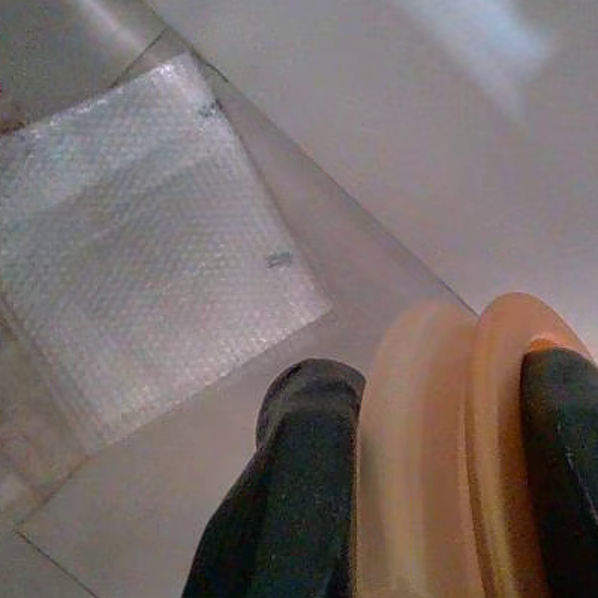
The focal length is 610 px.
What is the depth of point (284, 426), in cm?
6.7
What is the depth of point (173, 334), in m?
0.58
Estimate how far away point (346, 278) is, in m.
0.61
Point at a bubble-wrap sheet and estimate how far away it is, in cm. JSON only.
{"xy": [123, 228], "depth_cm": 56.8}
